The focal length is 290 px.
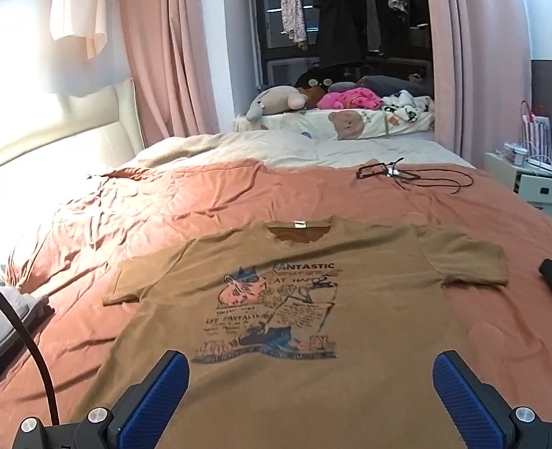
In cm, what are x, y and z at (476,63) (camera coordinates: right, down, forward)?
(94.1, -85.5, 110.8)

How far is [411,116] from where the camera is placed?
1535mm

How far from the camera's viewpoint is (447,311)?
0.34m

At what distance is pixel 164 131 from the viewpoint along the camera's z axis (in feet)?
5.85

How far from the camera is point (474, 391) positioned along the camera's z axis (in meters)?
0.07

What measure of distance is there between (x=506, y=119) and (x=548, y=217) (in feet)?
3.34

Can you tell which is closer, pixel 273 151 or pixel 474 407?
pixel 474 407

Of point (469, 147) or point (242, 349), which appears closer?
point (242, 349)

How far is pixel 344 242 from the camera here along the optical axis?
0.52 meters

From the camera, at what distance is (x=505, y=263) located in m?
0.41

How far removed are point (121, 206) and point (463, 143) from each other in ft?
5.18

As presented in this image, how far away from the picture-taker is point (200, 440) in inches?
8.69

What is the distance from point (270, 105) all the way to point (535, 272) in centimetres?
157.8

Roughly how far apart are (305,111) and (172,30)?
0.98 m

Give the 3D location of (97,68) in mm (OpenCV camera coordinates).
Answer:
(-1095, -978, 1418)

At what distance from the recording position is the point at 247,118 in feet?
5.56

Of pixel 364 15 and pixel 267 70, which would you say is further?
pixel 267 70

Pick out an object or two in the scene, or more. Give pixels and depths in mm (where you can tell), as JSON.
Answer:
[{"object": "brown T-shirt", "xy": [315, 328], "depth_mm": 348}, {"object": "bed", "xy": [173, 200]}]
